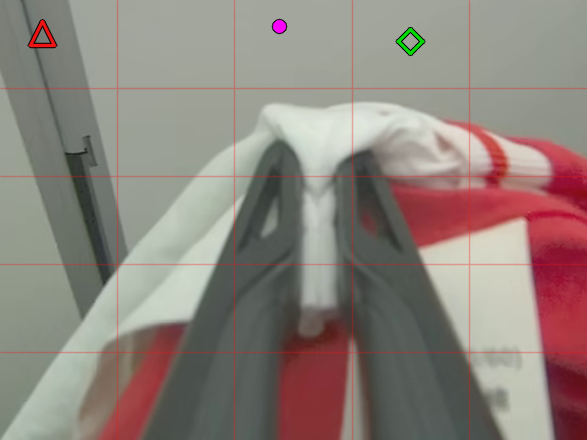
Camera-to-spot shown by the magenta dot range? The camera is 25.1 inches from the spot shown by the magenta dot.
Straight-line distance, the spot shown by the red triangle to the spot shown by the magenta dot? Around 9.5 inches, point to point.
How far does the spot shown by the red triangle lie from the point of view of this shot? Approximately 20.4 inches.
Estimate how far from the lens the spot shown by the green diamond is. The spot shown by the green diamond sits about 29.6 inches away.
